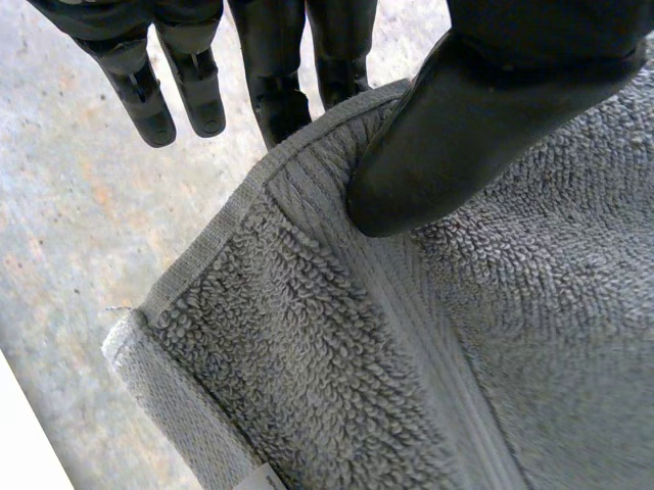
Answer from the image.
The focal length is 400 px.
Tell me the distance from the viewpoint to the surface at x=44, y=100. Report lengths in centimeters.
Answer:
Around 64.6 centimetres
Tell me the distance from the viewpoint to the surface at x=27, y=61. Report lengths in centimeters.
Answer:
Around 64.8 centimetres
Tell me the distance from the viewpoint to the surface at x=206, y=207. Report lengths in centimeters.
Answer:
Around 67.6 centimetres
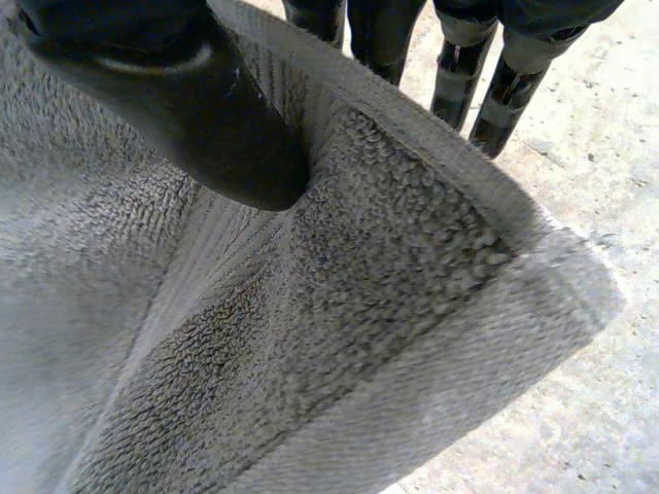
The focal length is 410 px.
Tell me the distance from the viewpoint to the surface at x=617, y=339. Report lengths in centimeters.
Answer:
Around 58.2 centimetres
Tell me the distance from the viewpoint to the surface at x=613, y=126. Report lengths in centimeters.
Answer:
Around 60.1 centimetres
Tell me the distance from the viewpoint to the surface at x=444, y=480. Report lengths in centimeters.
Answer:
Around 64.5 centimetres
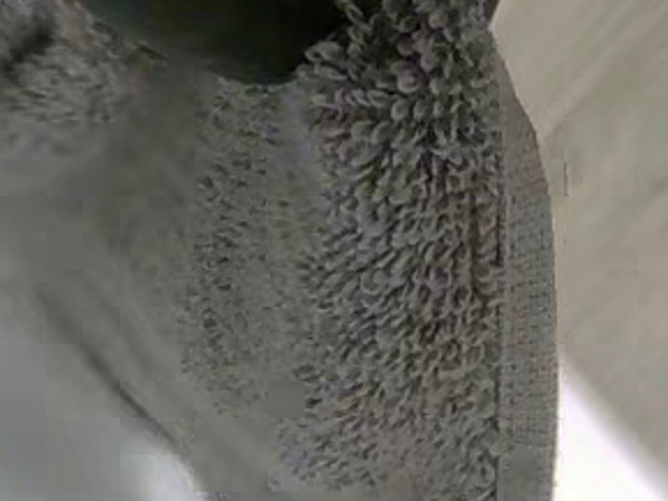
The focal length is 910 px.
Tell me the distance from the viewpoint to the surface at x=659, y=386. Report lengths in centimeters.
Answer:
Around 63.4 centimetres
Tell me the distance from the viewpoint to the surface at x=539, y=15. Report lengths in centimeters.
Answer:
Around 68.1 centimetres
Tell me the distance from the viewpoint to the surface at x=604, y=222. Report lengths in centimeters.
Answer:
Around 65.5 centimetres
